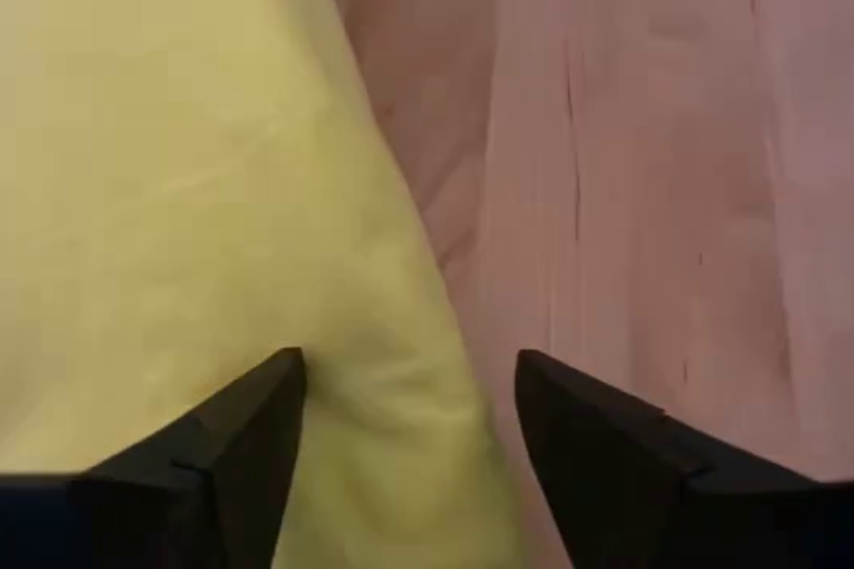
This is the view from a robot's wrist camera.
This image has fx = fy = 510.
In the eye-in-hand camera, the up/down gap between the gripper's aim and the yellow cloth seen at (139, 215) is 1.1 in up.
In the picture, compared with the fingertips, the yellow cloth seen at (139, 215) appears higher.
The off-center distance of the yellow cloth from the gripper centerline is 2.7 in left.
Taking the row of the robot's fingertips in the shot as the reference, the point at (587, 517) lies below it.
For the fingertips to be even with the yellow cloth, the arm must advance 1.3 in.
